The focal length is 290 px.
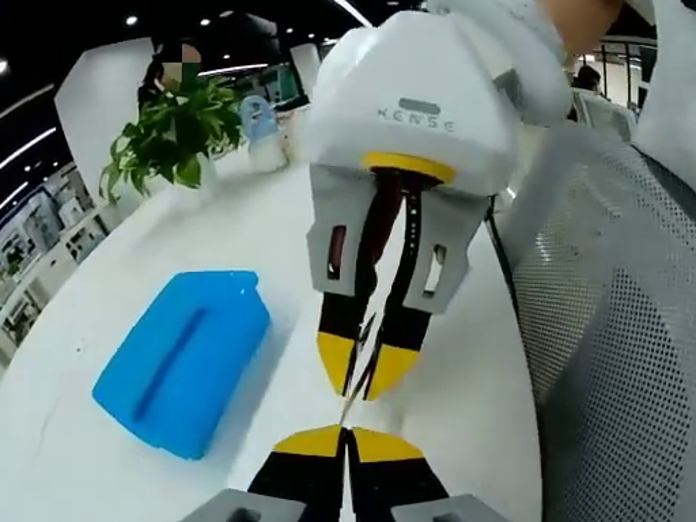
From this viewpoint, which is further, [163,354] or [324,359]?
[163,354]

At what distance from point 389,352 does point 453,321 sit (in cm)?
9.3

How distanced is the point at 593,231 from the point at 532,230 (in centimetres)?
8.4

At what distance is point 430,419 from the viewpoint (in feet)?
0.526

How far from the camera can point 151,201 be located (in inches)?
35.57

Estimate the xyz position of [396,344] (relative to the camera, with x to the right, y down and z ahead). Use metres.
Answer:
(0.027, 0.046, 0.151)

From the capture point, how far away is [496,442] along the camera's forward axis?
13.5 cm

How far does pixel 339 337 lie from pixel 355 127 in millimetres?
115

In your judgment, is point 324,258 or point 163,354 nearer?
point 324,258

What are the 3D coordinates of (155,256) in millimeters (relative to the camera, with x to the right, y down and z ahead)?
(-379, -17, 475)

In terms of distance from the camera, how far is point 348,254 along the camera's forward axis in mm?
141

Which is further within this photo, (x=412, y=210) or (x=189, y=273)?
(x=189, y=273)

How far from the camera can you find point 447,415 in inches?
6.29

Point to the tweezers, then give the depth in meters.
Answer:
(370, 369), 0.159 meters

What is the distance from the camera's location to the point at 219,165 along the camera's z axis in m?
0.987

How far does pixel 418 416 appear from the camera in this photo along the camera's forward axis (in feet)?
0.538

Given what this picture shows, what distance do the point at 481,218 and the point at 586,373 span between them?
0.139 metres

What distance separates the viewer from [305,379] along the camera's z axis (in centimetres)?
20.6
